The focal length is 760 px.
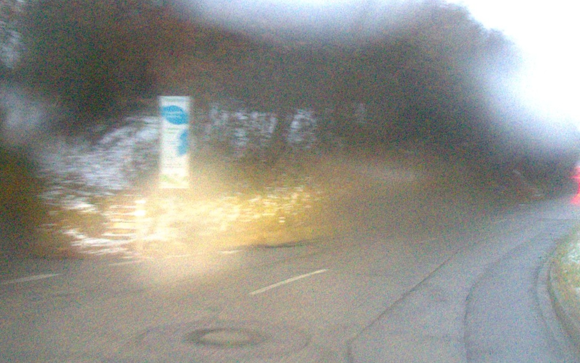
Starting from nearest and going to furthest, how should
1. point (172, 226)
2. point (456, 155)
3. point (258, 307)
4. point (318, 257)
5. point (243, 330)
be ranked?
point (243, 330), point (258, 307), point (318, 257), point (172, 226), point (456, 155)

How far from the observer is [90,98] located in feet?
88.6

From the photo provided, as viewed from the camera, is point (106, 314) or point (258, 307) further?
point (258, 307)

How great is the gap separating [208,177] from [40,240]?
14.5 feet

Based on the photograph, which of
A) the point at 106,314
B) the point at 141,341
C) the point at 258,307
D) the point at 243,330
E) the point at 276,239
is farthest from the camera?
the point at 276,239

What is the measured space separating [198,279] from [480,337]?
186 inches

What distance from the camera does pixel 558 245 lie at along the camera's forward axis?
41.6 feet

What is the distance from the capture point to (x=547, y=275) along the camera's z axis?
11.7 metres

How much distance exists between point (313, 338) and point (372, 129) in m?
22.5

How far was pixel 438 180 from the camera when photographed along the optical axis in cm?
3640

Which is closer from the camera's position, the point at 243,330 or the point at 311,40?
the point at 243,330

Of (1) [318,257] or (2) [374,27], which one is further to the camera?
(2) [374,27]

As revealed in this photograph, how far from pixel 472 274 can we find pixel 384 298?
111 inches

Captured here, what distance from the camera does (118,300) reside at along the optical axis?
9174 millimetres

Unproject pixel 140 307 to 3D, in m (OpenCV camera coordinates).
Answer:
(-1.70, 1.36, 8.57)

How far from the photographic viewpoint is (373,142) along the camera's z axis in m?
29.4

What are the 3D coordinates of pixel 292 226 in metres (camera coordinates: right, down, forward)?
(0.07, 1.08, 19.17)

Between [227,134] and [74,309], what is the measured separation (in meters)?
12.0

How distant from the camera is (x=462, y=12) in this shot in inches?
1527

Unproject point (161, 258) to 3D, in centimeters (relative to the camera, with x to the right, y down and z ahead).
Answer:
(-251, 144, 1471)

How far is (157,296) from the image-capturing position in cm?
946

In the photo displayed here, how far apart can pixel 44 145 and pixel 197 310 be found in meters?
15.6

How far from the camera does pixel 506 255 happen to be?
570 inches
